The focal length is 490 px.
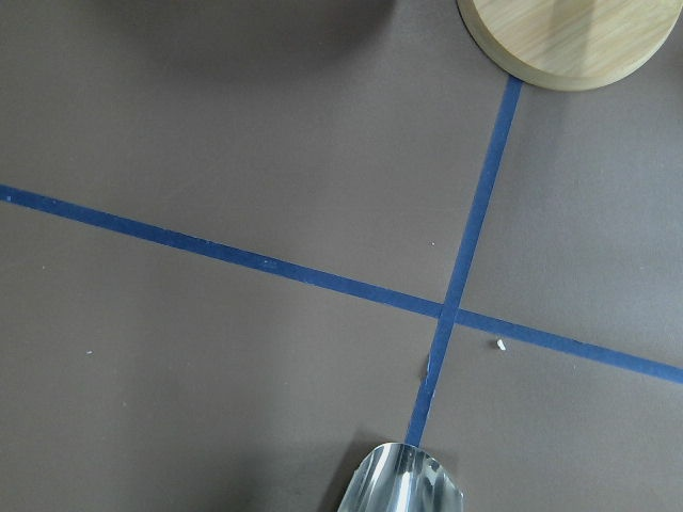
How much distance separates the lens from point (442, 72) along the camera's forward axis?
315mm

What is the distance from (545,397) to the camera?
32.3 centimetres

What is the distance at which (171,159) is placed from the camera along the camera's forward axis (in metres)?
0.310

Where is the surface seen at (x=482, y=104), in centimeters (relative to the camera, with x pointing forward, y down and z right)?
(31.7, -9.7, 9.0)

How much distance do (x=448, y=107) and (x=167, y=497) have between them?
1.010 feet

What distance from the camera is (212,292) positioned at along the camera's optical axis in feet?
1.026

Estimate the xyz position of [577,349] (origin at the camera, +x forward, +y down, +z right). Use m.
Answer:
(0.323, 0.062, 0.154)

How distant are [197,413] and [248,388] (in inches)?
1.39

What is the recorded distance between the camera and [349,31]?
0.312 m

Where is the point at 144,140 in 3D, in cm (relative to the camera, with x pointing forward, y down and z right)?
(30.9, -7.2, -12.4)

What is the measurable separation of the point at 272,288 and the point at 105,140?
14.0cm

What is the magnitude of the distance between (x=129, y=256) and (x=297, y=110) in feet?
0.460

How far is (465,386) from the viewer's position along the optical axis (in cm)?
32.0

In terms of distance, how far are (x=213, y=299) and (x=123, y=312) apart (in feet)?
0.188

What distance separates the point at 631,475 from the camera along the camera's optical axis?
0.326 metres

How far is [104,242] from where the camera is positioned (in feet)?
1.015

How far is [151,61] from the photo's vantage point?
0.308m

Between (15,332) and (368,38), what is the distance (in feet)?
0.949
